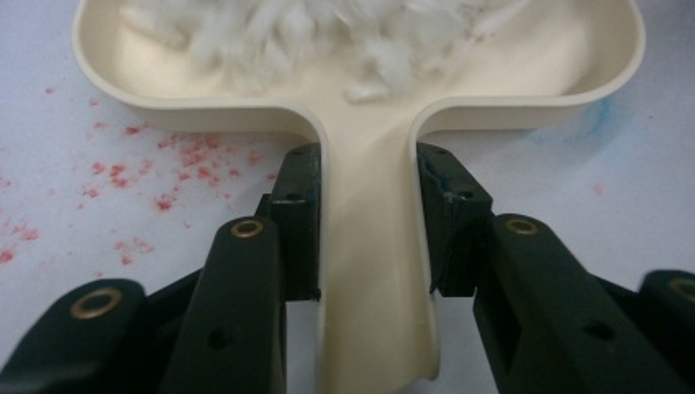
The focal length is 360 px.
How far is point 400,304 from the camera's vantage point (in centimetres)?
9.6

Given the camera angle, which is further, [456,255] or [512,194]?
[512,194]

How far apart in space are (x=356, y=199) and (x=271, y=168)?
0.124 ft

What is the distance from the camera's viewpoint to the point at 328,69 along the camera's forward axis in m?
0.111

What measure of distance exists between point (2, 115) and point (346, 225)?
0.133m

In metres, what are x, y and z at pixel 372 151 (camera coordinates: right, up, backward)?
(0.007, 0.013, -0.105)

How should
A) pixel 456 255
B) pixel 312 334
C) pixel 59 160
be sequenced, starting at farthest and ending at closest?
pixel 59 160
pixel 312 334
pixel 456 255

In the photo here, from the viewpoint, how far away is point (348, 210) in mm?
103

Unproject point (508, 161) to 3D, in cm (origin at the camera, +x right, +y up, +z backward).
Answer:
(5.7, 1.3, -12.6)

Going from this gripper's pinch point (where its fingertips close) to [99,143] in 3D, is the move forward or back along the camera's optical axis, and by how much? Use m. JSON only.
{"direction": "forward", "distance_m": 0.018}

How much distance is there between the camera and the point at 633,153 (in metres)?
0.127

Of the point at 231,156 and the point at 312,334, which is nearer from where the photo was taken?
the point at 312,334

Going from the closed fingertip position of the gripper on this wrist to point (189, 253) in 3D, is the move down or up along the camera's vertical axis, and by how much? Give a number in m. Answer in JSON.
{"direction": "down", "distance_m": 0.023}

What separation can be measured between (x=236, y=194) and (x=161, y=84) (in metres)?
0.041

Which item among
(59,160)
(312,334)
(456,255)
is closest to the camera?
(456,255)

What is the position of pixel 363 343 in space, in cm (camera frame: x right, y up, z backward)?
(0.4, -3.9, -9.4)

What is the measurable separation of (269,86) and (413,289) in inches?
2.92

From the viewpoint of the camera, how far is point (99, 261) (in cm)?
11.7

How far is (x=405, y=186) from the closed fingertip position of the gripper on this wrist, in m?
0.013

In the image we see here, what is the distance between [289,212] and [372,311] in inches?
1.59

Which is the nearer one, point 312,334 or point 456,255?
point 456,255

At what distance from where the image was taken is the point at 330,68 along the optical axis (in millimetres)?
111

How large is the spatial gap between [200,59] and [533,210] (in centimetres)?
12.0

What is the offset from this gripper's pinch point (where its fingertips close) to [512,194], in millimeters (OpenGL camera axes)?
(52, -4, -16)

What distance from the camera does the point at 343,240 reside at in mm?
100

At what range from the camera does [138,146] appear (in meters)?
0.126

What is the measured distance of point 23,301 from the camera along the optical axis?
0.113 metres
